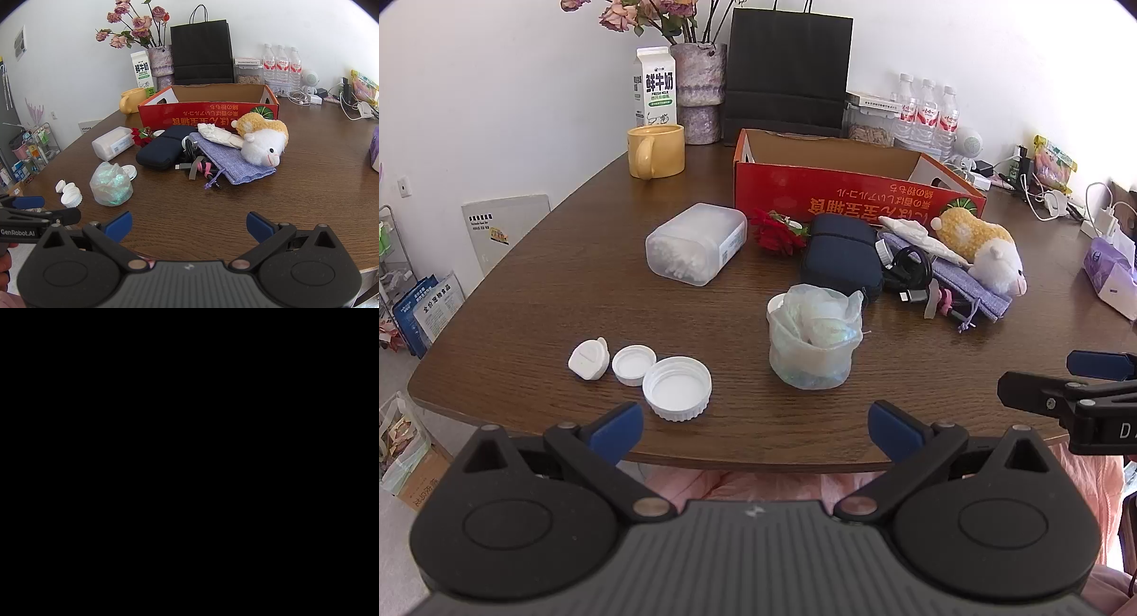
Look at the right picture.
In terms of distance to the camera, between the navy case seen at (841, 256) and the yellow mug seen at (655, 151) the larger belongs to the yellow mug.
The camera sees the plush sheep seen at (979, 248) at a depth of 317 mm.
From the lens, the brown table seen at (569, 294) is about 288 mm away.
The estimated depth of pixel (631, 497) from the camera is 61 mm.
